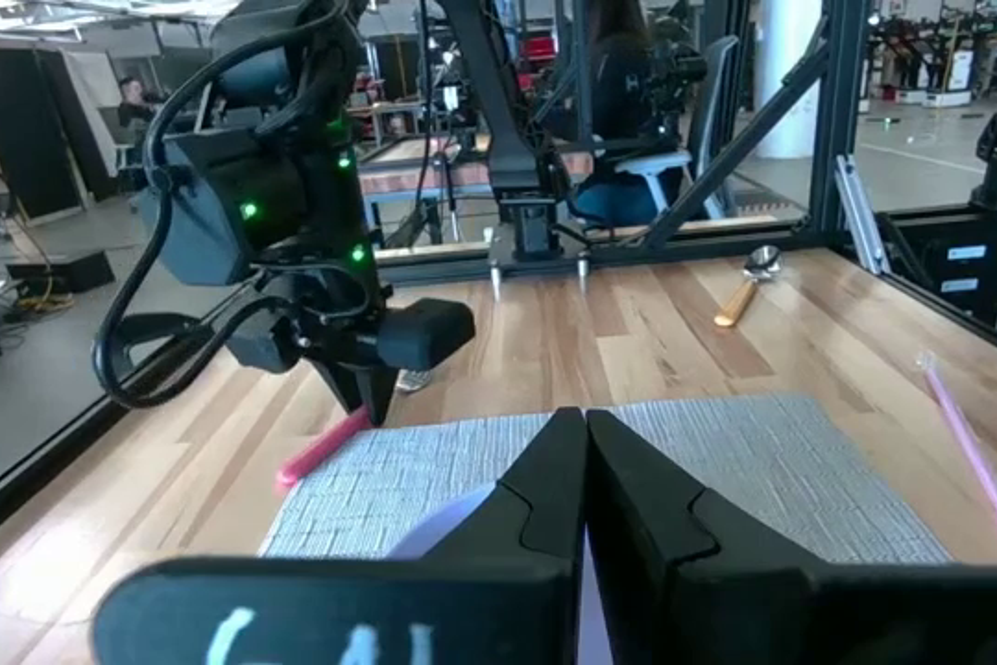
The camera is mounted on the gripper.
Question: Do you disagree or agree: the gripper isn't to the left of the wooden handle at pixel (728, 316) in the wrist camera image.
a: disagree b: agree
Answer: a

Question: With the camera's leftward direction counted as positive, is the sideways correction the gripper needs to line up with the wooden handle positive or negative?
a: negative b: positive
Answer: a

